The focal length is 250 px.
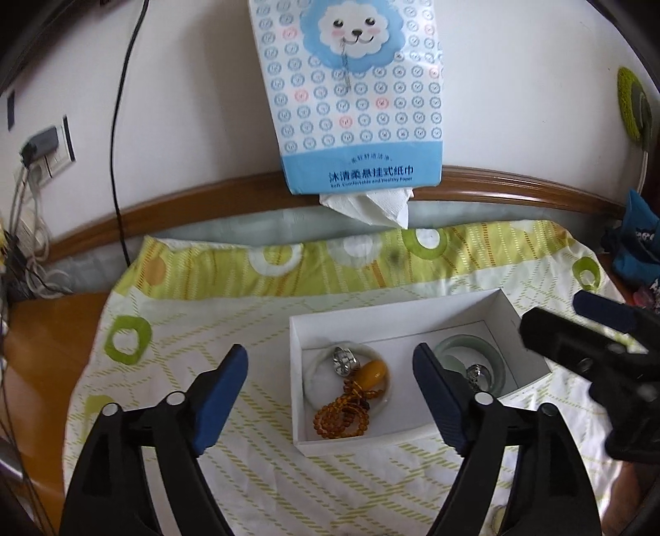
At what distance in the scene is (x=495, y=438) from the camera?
5.0 centimetres

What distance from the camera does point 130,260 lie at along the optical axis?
0.952 ft

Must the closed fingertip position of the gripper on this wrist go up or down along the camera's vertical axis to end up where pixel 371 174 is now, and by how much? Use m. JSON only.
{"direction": "up", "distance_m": 0.130}

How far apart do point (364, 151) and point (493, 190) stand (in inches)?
7.70

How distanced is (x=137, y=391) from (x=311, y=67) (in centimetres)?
31.4

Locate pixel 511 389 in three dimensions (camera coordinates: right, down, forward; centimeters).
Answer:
(15.2, 9.2, 16.0)

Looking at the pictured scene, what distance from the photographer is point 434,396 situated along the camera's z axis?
0.084 meters

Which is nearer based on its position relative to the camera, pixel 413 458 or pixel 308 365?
pixel 413 458

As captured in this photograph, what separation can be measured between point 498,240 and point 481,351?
0.182 meters

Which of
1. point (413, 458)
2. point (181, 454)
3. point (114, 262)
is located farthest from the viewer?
point (114, 262)

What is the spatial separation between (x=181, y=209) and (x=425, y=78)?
291 millimetres

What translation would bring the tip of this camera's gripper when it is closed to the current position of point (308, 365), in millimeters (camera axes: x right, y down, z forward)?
(-18, 33, 64)

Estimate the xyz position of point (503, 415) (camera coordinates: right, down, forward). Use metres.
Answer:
(0.054, 0.042, 0.058)

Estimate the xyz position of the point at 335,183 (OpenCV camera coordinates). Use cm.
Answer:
(0.4, -8.8, 21.8)

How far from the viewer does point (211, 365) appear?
0.199 m

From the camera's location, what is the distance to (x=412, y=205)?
1.020 ft

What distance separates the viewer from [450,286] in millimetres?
261

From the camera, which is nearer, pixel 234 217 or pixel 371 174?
pixel 371 174

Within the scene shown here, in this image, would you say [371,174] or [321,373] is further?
[371,174]

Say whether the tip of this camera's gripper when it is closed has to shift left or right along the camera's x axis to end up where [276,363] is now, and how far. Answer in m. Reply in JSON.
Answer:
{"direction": "left", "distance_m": 0.046}

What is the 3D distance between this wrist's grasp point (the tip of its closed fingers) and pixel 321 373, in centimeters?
7.4

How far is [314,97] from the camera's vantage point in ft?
0.535

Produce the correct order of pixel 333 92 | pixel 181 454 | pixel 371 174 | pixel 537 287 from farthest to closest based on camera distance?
pixel 537 287 > pixel 371 174 > pixel 333 92 > pixel 181 454

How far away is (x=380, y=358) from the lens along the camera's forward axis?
0.189m

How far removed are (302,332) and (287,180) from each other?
0.133m

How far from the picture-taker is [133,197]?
26.6 centimetres

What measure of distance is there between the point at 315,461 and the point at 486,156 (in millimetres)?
391
